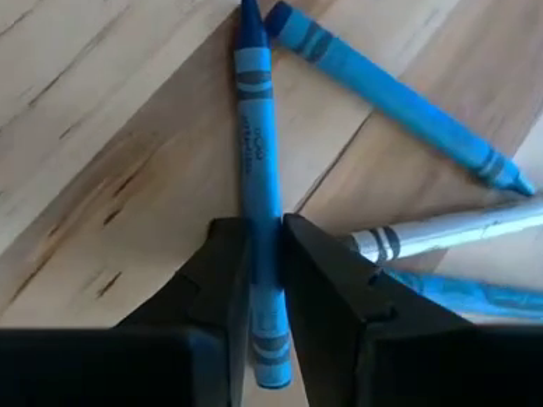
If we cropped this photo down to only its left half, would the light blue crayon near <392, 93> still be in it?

No

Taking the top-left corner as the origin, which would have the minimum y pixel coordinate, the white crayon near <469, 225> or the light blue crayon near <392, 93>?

The light blue crayon

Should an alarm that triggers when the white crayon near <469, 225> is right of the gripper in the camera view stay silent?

No

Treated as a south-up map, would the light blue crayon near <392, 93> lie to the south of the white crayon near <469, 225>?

Yes

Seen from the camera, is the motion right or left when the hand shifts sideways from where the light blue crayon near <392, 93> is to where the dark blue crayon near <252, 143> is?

Left

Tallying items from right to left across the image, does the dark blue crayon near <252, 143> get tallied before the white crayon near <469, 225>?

No

